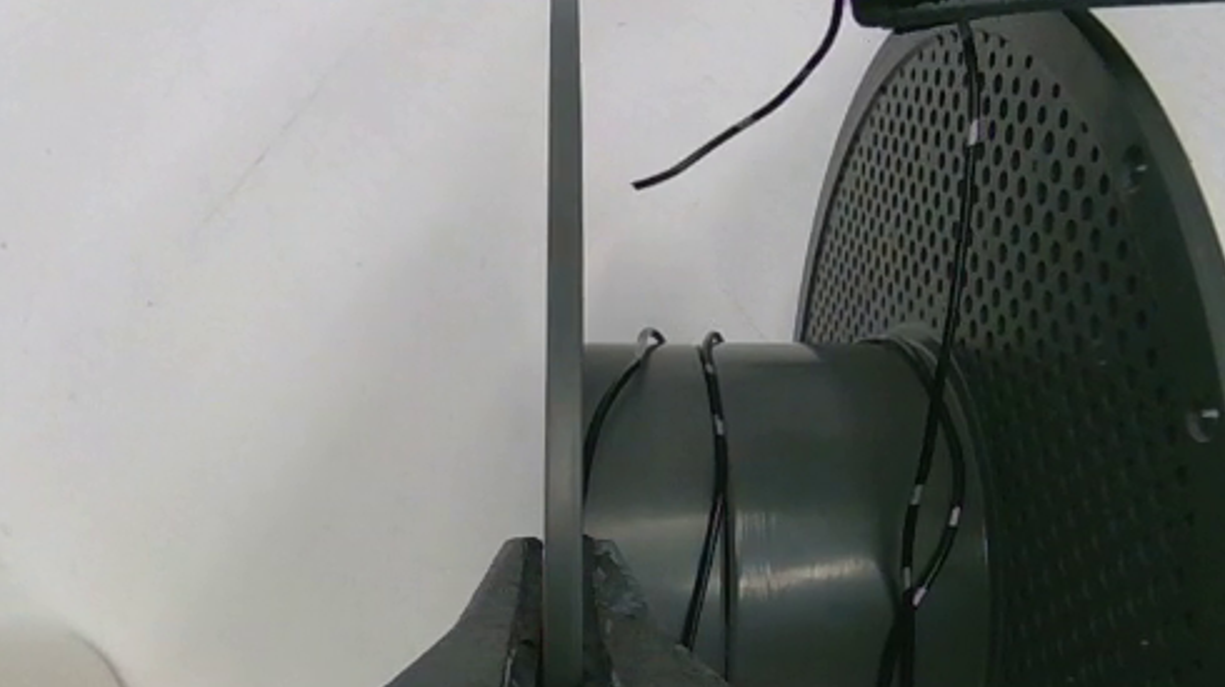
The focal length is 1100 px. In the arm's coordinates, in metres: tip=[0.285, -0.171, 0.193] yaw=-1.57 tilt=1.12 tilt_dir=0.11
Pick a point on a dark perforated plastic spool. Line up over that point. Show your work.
Dark perforated plastic spool: at (1103, 341)
Spot straight below the gripper: (703, 658)
Offset right in the image: about 0.073 m
Offset up in the image: about 0.032 m
Image right, in the arm's axes = (cos(yaw), sin(yaw)) = (cos(-1.57), sin(-1.57)) = (0.001, -1.000)
Image up, in the arm's axes = (-sin(yaw), cos(yaw)) = (1.000, 0.001)
Move = offset right * image right + offset up * image up = 0.073 * (0.001, -1.000) + 0.032 * (1.000, 0.001) = (0.032, -0.073) m
New position = tip + move = (0.285, -0.171) + (0.032, -0.073) = (0.317, -0.244) m
Distance to move = sqrt(0.032^2 + (-0.073)^2) = 0.080 m
Lined up already (within 0.02 m)? 0.080 >= 0.02, so no
